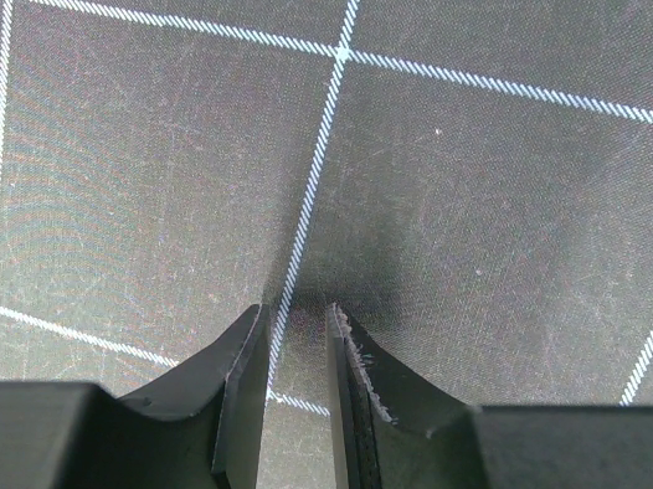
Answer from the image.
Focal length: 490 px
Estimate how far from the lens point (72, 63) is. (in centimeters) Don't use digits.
fifteen centimetres
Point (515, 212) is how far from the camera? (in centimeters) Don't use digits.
fourteen centimetres
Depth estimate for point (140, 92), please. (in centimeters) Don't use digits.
fifteen centimetres
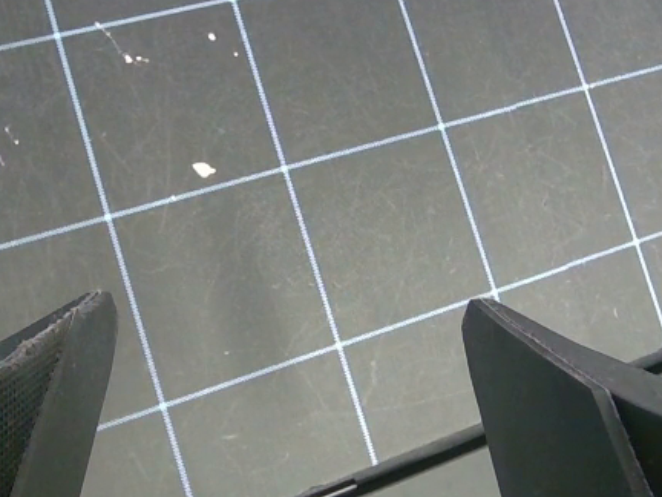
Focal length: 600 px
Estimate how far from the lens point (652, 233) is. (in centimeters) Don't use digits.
forty-one centimetres
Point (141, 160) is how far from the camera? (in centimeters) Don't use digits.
thirty-four centimetres
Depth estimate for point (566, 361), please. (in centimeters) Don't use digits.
ten centimetres
